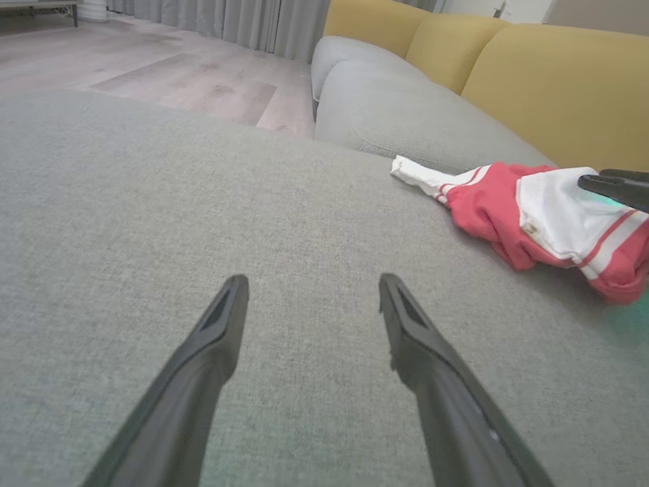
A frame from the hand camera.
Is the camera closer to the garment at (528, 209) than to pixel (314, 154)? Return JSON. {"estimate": true}
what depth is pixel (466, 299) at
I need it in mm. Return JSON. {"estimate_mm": 214}
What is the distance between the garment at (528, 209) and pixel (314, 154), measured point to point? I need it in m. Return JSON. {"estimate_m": 0.204}
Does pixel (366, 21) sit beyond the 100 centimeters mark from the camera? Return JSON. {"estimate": true}
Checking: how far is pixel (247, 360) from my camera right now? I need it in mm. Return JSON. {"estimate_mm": 148}
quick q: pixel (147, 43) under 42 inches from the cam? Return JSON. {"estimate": false}
